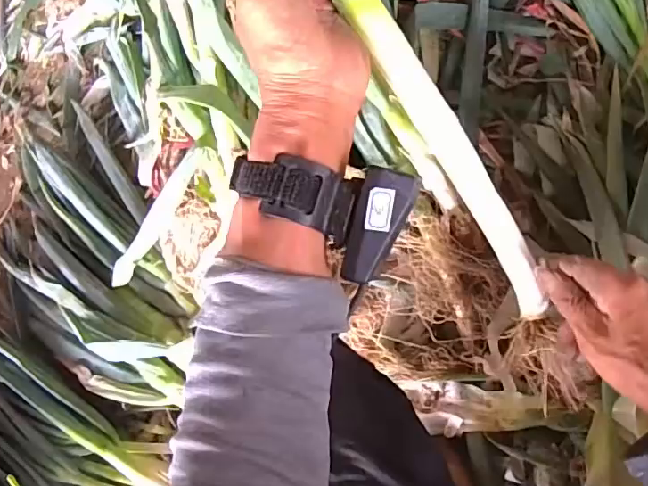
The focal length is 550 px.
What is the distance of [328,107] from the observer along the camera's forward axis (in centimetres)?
31.5

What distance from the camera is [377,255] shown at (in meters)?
0.324

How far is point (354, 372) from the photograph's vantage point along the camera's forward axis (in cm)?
36.8

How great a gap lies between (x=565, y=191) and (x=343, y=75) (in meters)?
0.487

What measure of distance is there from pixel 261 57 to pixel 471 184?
0.563ft

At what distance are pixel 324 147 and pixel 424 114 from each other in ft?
0.260

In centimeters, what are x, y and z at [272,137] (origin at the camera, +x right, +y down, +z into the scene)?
(-3.1, -6.0, 30.9)

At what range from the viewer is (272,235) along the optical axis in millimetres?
306

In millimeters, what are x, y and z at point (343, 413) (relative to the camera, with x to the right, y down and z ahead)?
(12, 114, 357)

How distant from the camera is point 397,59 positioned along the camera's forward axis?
0.341 meters

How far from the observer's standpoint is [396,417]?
377 millimetres

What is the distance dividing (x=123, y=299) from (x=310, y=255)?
67.2cm

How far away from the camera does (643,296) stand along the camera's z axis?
320mm

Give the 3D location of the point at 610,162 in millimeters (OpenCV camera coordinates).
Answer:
(358, -116, 633)

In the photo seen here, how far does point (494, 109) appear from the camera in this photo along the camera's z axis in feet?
2.474

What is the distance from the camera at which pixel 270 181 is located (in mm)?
306
